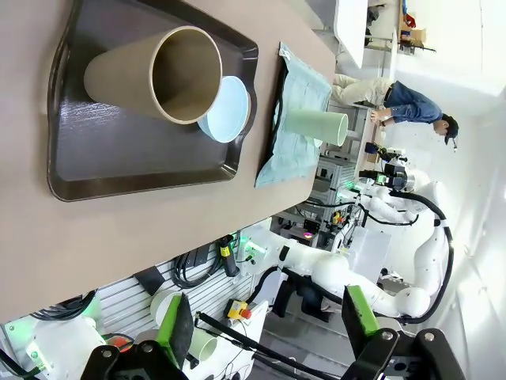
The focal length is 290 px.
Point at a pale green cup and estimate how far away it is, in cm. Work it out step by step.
Pixel: (327, 127)
Edges: (314, 138), (318, 111)
Size in pixels = √((318 - 314)² + (138 - 111)²) = 27 px
Actual size ≈ 7.1 cm
Distance = focal length × actual size / size in pixels = 290 × 7.1 / 27 = 76.3 cm
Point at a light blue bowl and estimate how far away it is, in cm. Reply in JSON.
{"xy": [224, 122], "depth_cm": 46.2}
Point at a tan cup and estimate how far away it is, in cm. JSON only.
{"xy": [164, 75], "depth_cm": 30.1}
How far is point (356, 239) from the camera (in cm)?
256.6
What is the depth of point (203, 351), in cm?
75.3
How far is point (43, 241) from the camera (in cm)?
29.5
